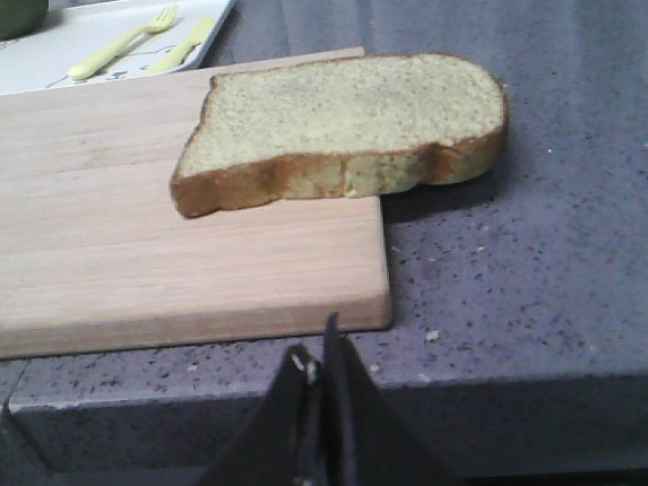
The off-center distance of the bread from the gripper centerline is 0.010 meters to the right.
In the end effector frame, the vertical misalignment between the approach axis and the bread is 0.031 meters up.
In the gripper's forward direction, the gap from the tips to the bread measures 0.147 meters.
